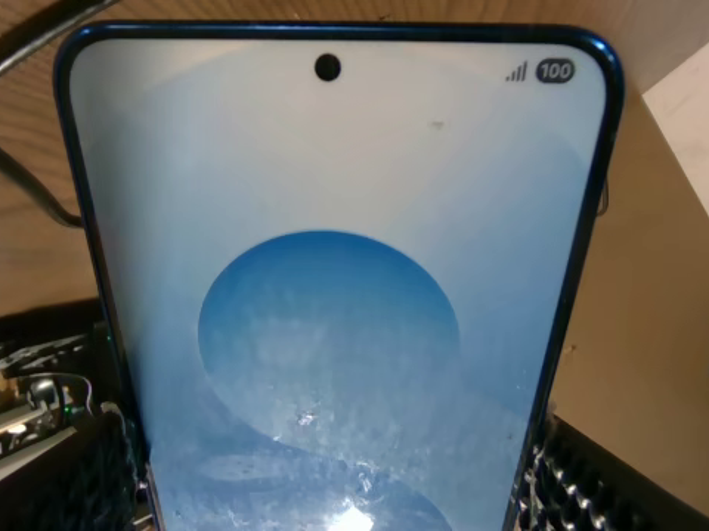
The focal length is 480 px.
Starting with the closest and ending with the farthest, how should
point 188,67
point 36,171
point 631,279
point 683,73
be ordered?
point 188,67
point 36,171
point 683,73
point 631,279

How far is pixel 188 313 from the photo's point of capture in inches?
3.16

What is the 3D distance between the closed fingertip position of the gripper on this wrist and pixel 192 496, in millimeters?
32

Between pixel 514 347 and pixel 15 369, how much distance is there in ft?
1.521

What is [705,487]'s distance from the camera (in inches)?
31.93

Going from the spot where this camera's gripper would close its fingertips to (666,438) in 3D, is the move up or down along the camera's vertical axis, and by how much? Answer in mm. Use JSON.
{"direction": "down", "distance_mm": 261}

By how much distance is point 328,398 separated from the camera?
0.282 feet

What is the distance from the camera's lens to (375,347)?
0.082 m

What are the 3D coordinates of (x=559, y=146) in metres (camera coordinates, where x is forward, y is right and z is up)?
(0.069, 0.029, 0.017)

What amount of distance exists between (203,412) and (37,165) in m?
0.148

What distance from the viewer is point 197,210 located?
73 mm

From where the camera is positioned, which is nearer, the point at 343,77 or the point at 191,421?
the point at 343,77

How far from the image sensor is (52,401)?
441 millimetres

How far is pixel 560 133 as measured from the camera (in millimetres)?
68

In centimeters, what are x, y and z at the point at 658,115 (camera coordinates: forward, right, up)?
(83.6, 52.0, 25.7)

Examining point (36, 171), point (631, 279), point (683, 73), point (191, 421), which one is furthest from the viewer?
point (631, 279)

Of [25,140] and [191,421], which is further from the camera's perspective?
[25,140]

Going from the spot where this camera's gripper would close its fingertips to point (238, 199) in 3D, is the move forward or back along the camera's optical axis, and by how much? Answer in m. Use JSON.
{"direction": "back", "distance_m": 0.023}

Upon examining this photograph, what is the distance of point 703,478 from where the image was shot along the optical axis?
0.812m

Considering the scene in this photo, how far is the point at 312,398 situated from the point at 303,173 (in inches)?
1.60

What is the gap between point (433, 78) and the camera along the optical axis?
6.6 cm

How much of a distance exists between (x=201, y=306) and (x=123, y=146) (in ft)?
0.091

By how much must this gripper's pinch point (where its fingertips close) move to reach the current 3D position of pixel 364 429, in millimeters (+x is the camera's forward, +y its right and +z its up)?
(-6, 6, 3)

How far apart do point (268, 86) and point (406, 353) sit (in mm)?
48

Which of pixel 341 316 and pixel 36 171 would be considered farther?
pixel 36 171

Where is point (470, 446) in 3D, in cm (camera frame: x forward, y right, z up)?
(9.0, 2.1, -3.4)

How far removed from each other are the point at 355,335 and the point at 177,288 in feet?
0.100
